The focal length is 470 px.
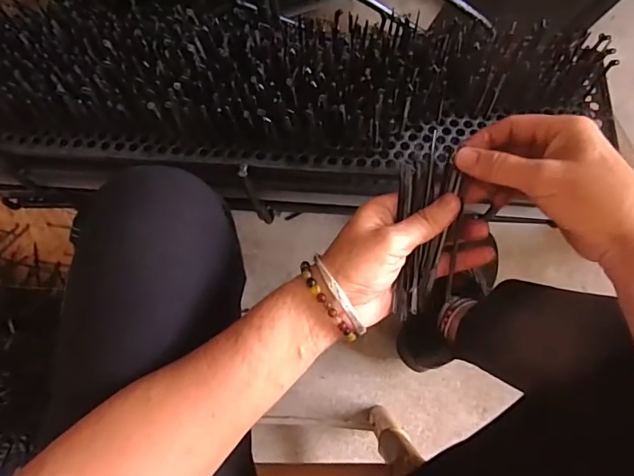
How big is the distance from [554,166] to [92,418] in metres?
0.317

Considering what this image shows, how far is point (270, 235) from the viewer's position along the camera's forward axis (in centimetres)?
79.9

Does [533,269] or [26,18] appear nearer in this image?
[26,18]

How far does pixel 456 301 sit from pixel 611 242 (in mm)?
398

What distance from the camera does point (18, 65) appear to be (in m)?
0.363

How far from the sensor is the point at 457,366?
0.770 meters

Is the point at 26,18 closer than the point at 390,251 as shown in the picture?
No

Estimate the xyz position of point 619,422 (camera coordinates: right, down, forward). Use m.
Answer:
(0.232, 0.141, 0.365)

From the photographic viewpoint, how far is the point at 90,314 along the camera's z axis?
1.110 feet

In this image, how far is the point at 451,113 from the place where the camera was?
0.395m

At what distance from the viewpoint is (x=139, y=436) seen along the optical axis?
0.282m

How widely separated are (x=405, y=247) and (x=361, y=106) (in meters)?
0.118

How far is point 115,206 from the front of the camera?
36.4cm

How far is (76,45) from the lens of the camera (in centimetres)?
36.8

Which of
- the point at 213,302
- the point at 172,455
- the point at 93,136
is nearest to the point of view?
the point at 172,455

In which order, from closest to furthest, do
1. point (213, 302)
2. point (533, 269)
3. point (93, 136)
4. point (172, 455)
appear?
1. point (172, 455)
2. point (213, 302)
3. point (93, 136)
4. point (533, 269)

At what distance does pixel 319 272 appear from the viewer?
12.04 inches

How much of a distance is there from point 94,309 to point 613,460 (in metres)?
0.399

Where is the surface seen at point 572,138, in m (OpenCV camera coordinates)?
(0.158, -0.062, 0.282)

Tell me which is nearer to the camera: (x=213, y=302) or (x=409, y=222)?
(x=409, y=222)

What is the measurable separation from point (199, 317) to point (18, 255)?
0.633 metres

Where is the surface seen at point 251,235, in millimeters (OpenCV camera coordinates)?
(-111, -7, 797)

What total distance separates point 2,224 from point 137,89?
610 mm
